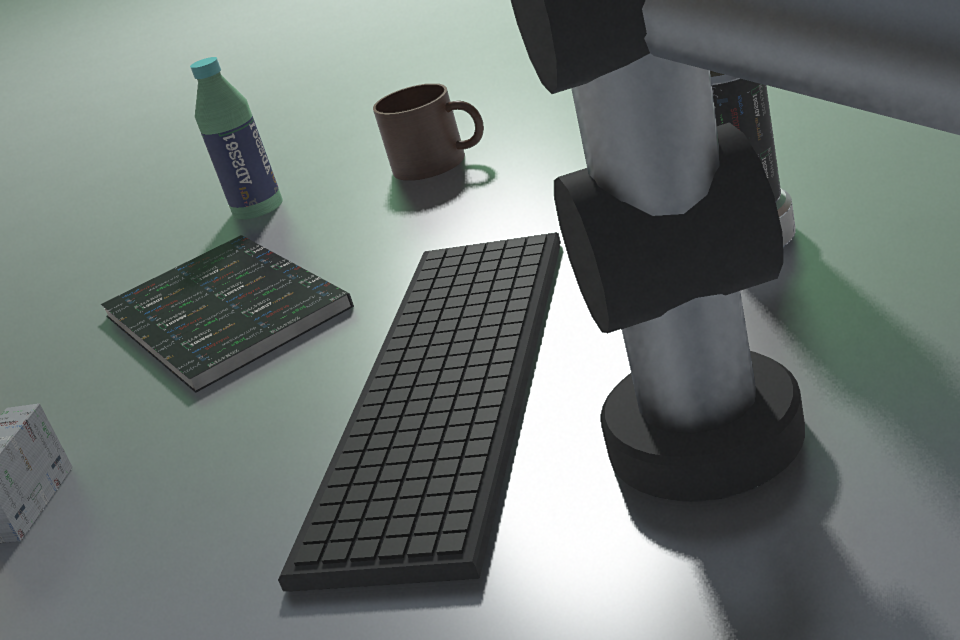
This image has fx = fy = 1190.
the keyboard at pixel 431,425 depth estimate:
84 centimeters.
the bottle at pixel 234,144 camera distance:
128 centimeters.
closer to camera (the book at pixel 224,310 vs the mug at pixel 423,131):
The book.
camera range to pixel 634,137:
63 centimeters.
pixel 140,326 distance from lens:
111 centimeters.
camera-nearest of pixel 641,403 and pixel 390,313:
Pixel 641,403.
